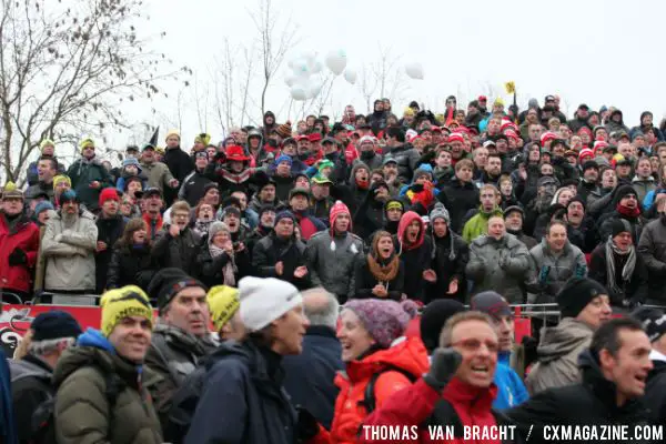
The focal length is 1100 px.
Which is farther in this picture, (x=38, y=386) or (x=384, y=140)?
(x=384, y=140)

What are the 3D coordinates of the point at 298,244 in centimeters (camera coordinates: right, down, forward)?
(-42, 27, 1316)

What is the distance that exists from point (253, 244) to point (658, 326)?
23.7ft

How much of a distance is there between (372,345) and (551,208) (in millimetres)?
8848

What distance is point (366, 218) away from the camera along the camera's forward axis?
1495 cm

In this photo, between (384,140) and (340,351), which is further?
(384,140)

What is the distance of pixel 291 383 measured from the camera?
6520 mm

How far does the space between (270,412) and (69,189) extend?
31.9 feet

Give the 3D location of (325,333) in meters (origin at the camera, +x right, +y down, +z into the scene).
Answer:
(-0.04, 0.69, 6.79)

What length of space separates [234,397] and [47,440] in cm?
118

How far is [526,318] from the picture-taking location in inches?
466

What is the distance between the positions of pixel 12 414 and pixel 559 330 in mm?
3436

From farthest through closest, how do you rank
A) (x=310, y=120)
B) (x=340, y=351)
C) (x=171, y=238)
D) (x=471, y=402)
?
(x=310, y=120) > (x=171, y=238) > (x=340, y=351) > (x=471, y=402)

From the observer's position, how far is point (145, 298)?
643cm

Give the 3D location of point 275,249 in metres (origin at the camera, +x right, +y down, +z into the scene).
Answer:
(-0.68, 0.32, 13.14)

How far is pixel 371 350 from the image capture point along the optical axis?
20.3 ft

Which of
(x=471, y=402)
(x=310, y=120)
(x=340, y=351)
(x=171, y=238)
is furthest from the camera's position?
(x=310, y=120)

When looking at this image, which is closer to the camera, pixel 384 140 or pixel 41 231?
pixel 41 231

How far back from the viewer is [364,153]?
1812 cm

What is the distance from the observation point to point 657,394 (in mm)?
6254

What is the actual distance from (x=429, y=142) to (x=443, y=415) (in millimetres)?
14060

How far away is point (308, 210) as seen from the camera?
14680mm

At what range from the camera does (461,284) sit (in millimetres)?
13312
